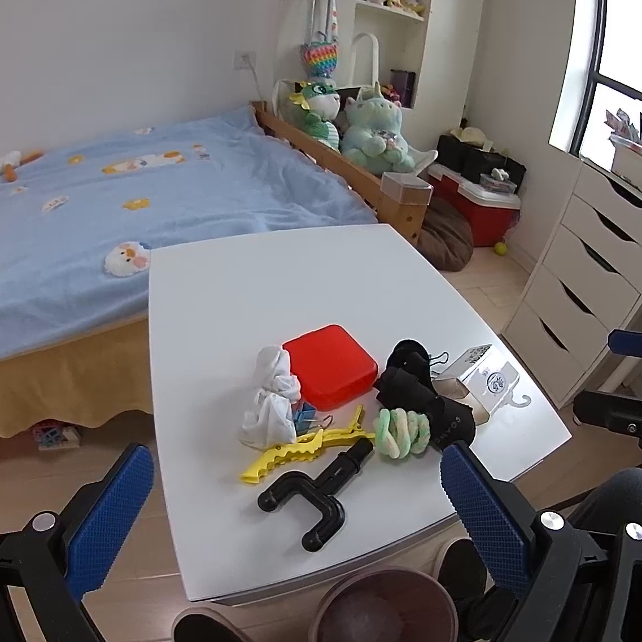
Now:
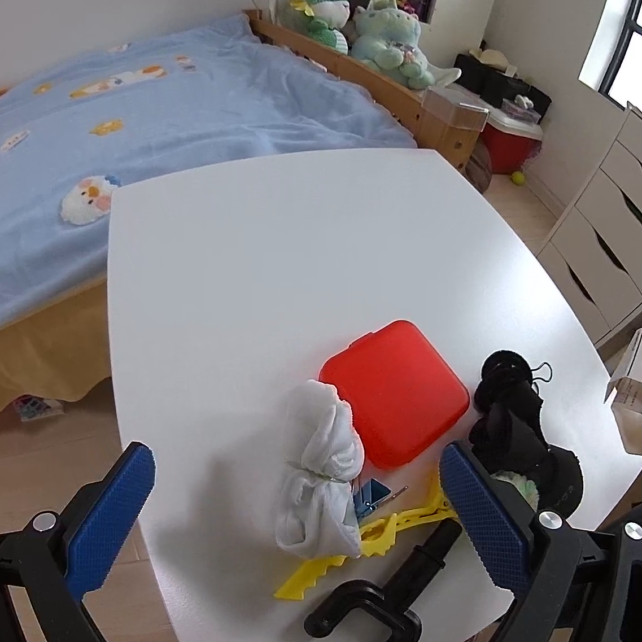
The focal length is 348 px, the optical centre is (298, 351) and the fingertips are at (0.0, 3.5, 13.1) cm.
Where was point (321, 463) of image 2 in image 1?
[270, 379]
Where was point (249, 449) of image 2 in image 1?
[233, 395]
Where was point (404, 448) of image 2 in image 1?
[328, 391]
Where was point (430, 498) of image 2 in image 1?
[348, 424]
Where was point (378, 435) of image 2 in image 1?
[311, 384]
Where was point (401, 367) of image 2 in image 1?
[329, 349]
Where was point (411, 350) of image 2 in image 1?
[338, 340]
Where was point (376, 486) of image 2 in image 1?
[307, 408]
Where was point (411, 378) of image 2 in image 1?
[335, 354]
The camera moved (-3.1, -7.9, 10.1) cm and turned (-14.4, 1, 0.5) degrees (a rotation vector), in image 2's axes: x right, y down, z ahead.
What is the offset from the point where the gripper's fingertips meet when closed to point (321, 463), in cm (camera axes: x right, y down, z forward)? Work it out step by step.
Same point in image 1: (270, 379)
Lens distortion: small
Without the rotation = (270, 379) rotated by (14.4, -1, -0.5) degrees = (263, 291)
Disparity in y = 291 - 463 = -172 px
Pixels from centre = 291 - 351 = -60 px
Depth = (focal length * move down - pixels from centre * move ahead) / disparity = (348 * (-7.9) - (-60) * 10.1) / (-172) = (-2749.2 - (-606)) / (-172) = -2143.2 / (-172) = 12.5 cm
Right of the camera ~ 0.9 cm
Down from the camera ~ 4.2 cm
Offset = (right, down, depth) - fingertips = (0.9, 4.2, 12.5) - (0.0, 3.5, 13.1) = (0.9, 0.7, -0.6) cm
Between the fingers? yes
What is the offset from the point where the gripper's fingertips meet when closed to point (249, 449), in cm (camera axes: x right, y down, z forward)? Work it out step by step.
Same point in image 1: (233, 395)
Lens distortion: small
Without the rotation = (233, 395) rotated by (14.4, -1, -0.5) degrees = (227, 308)
Disparity in y = 308 - 449 = -141 px
Pixels from centre = 308 - 351 = -43 px
Depth = (focal length * move down - pixels from centre * move ahead) / disparity = (348 * (-7.9) - (-43) * 10.1) / (-141) = (-2749.2 - (-434.3)) / (-141) = -2314.9 / (-141) = 16.4 cm
Right of the camera ~ -2.4 cm
Down from the camera ~ 4.8 cm
Offset = (right, down, depth) - fingertips = (-2.4, 4.8, 16.4) - (0.0, 3.5, 13.1) = (-2.4, 1.3, 3.3) cm
Between the fingers? no
